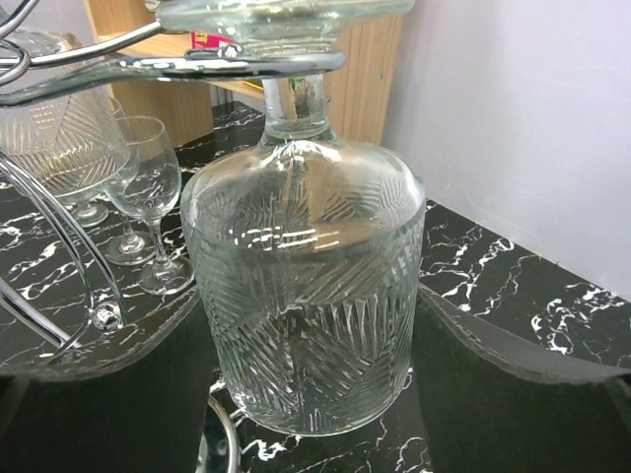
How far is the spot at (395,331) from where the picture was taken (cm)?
11.2

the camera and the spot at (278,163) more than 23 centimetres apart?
nope

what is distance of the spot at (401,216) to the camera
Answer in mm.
95

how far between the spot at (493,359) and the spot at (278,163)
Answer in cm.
6.5

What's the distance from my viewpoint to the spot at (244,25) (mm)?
77

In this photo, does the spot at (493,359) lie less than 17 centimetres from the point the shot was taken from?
yep

